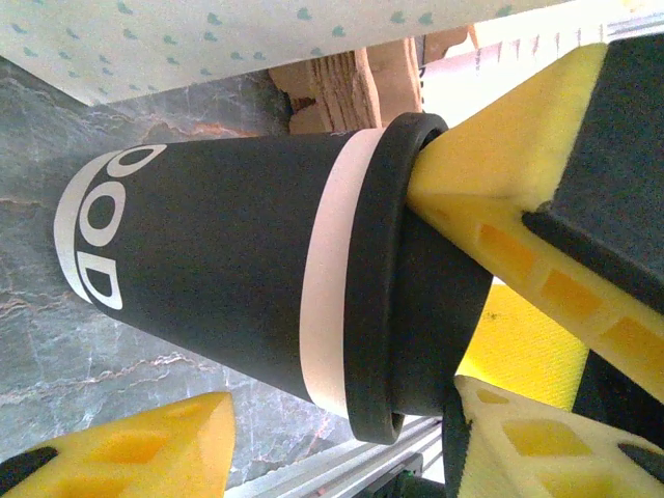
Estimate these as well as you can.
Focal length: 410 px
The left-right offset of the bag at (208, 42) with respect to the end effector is 1.2 inches to the left.
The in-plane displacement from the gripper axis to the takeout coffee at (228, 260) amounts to 0.9 inches to the left and 1.2 inches up.
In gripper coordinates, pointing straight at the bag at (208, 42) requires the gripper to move up.
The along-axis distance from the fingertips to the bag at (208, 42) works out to 1.7 inches.
